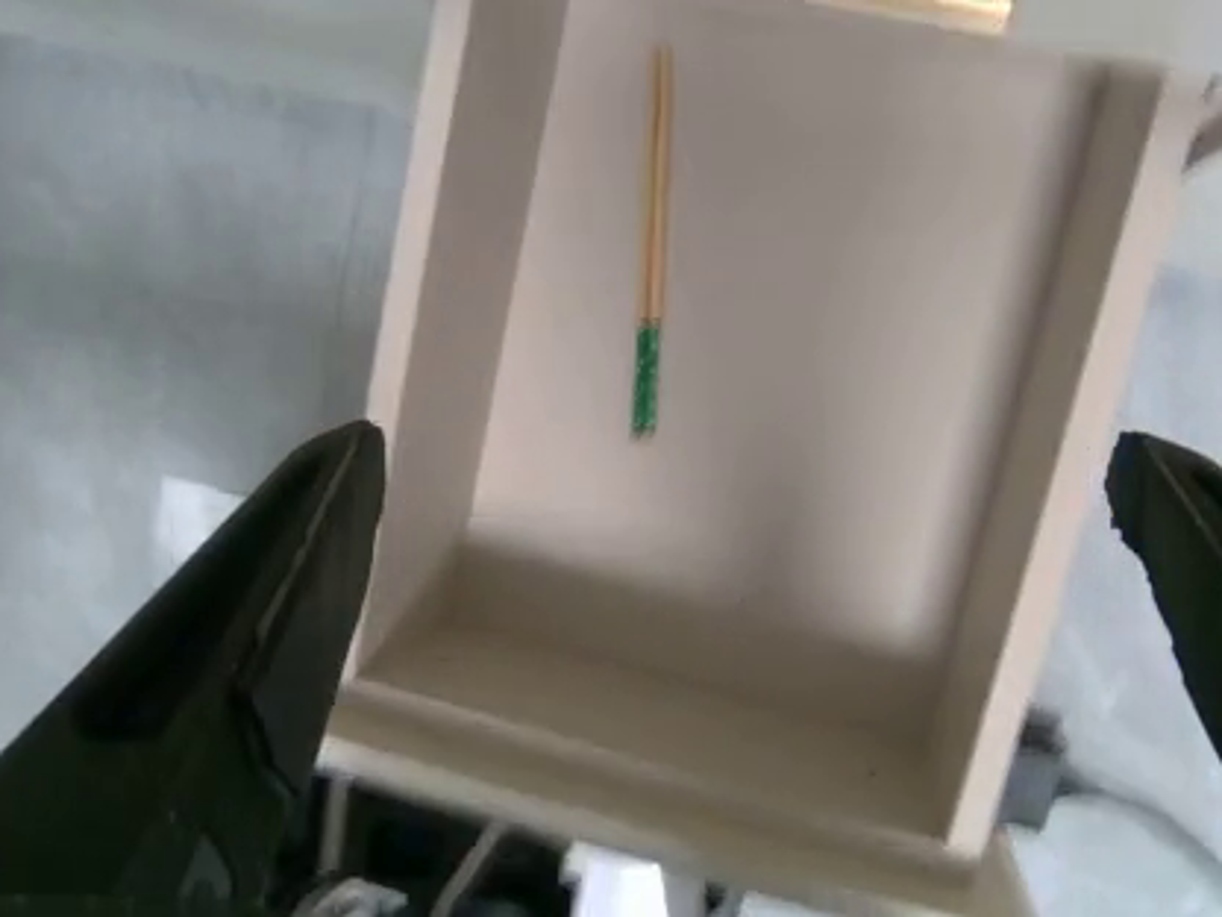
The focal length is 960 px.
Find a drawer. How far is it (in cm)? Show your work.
Position in the image: (718, 806)
Edges: (375, 365), (1084, 503)
Apparent span = sqrt((1084 - 375)^2 + (503 - 365)^2) = 722 px
Actual span ≈ 35.1 cm
Depth = focal length * actual span / apparent span = 960 * 35.1 / 722 = 46.7 cm
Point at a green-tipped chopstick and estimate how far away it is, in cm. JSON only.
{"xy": [656, 248], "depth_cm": 60.1}
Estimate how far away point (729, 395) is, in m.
0.610
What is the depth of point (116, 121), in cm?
100.6
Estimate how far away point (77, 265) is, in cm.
105.1
